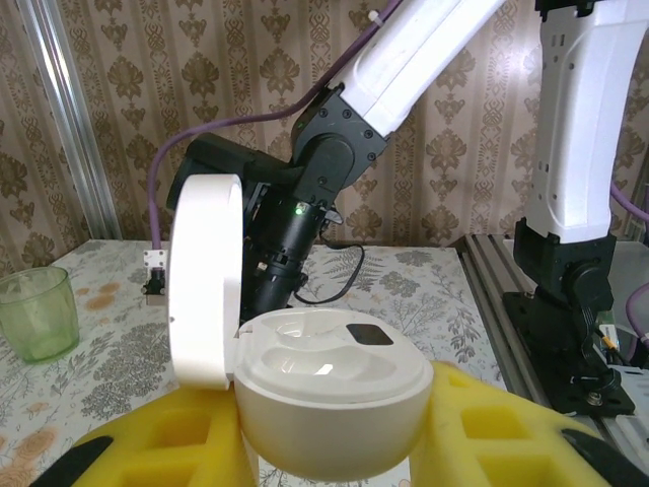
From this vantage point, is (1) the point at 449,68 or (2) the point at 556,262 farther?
(1) the point at 449,68

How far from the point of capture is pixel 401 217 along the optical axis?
0.739 metres

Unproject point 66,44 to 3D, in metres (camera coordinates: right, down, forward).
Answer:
(-0.458, -0.350, 0.685)

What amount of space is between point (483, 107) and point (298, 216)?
474 mm

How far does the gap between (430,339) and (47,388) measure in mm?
429

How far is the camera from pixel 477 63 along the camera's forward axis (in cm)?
61.7

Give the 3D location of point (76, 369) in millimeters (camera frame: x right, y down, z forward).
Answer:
(-285, 142, 443)

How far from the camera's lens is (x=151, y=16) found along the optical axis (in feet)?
2.135

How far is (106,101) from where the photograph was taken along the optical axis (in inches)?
28.38

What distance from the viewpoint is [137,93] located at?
707 mm

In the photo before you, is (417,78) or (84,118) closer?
(417,78)

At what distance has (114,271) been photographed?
65.6 cm

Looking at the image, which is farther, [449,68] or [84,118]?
[84,118]

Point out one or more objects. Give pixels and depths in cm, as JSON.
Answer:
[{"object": "white oval plastic charging case", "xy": [335, 386], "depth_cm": 6.4}]

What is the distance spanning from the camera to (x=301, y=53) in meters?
0.645

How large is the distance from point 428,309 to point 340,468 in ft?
1.582

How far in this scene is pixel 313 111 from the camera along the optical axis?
0.297 metres

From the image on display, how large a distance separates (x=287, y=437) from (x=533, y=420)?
4.0 centimetres
